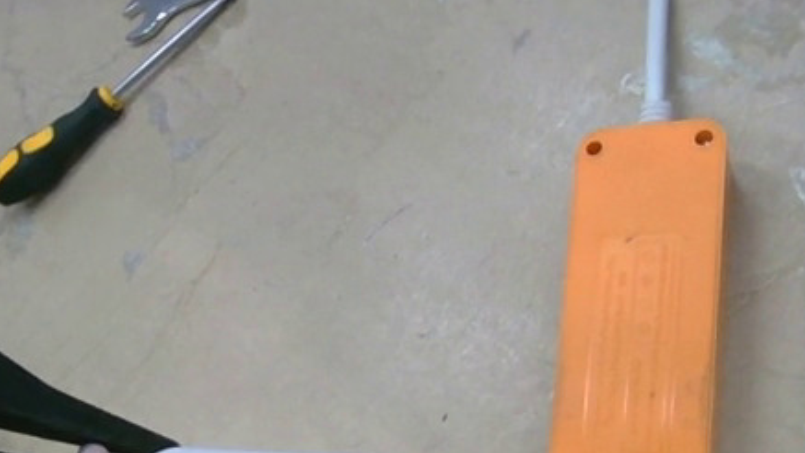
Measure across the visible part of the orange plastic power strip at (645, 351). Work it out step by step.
Physical span ≈ 4.9 cm
Endpoints: (560, 347), (716, 356)
Span in pixels = sqrt((716 - 560)^2 + (356 - 347)^2) = 156 px
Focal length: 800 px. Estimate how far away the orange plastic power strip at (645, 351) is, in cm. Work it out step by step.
Distance = focal length * physical span / span in pixels = 800 * 4.9 / 156 = 25.1 cm
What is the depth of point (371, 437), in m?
0.341
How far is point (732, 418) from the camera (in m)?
0.270
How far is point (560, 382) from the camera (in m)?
0.274
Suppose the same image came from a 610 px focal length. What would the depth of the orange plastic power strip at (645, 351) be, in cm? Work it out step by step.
Distance = focal length * physical span / span in pixels = 610 * 4.9 / 156 = 19.2 cm
